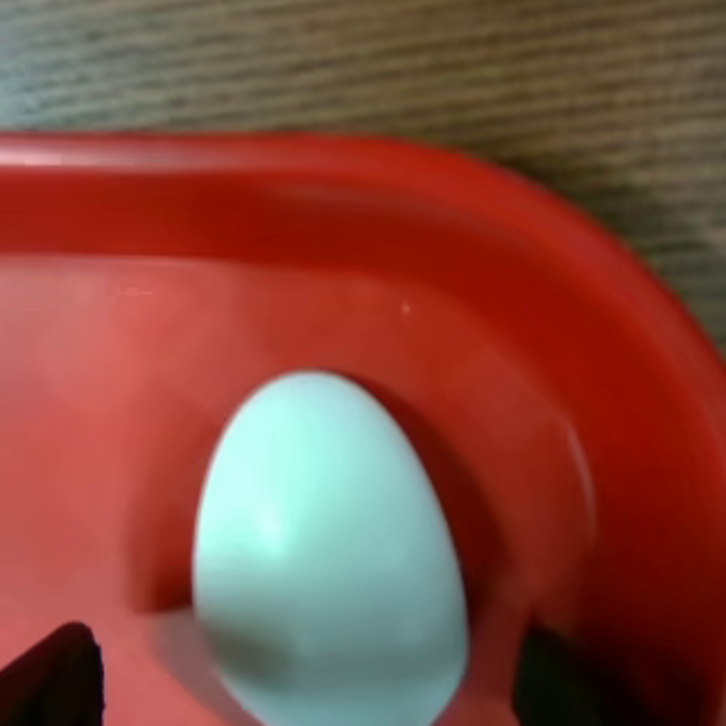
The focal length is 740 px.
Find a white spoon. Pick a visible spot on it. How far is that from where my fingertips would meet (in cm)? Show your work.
Where the fingertips would meet: at (305, 661), depth ≈ 9.5 cm
White spoon: at (326, 571), depth ≈ 8.7 cm
Ahead = object depth − fingertip depth = 8.7 − 9.5 = -0.8 cm
Right of the fingertips ≈ 0.3 cm
Down from the fingertips ≈ -1.4 cm
Total distance = √(ahead² + right² + down²) = √((-0.8)² + 0.3² + (-1.4)²) = 1.6 cm
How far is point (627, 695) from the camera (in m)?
0.073
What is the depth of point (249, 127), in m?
0.088
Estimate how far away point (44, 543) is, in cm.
10.6
